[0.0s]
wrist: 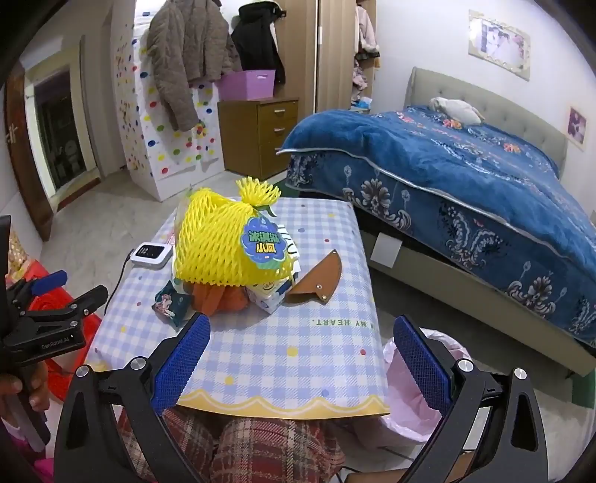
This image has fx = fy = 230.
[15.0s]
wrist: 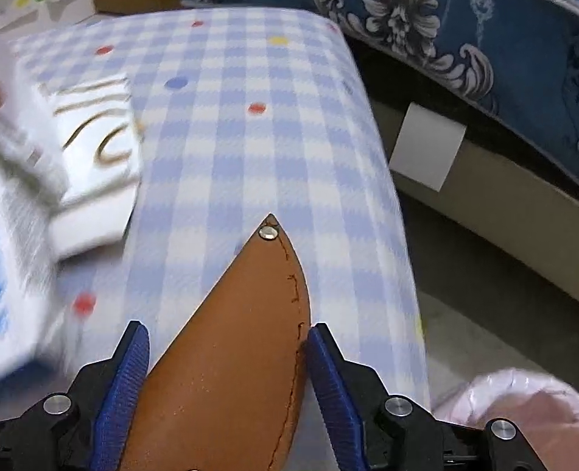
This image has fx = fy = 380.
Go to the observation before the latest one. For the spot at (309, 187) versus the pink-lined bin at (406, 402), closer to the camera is the pink-lined bin at (406, 402).
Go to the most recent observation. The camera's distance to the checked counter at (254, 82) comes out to 22.5 cm.
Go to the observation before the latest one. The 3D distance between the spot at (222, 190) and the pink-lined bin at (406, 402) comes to 157.2 cm.
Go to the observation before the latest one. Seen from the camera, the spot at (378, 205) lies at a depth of 62.9 cm.
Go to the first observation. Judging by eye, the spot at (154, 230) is 118.9 cm from the camera.
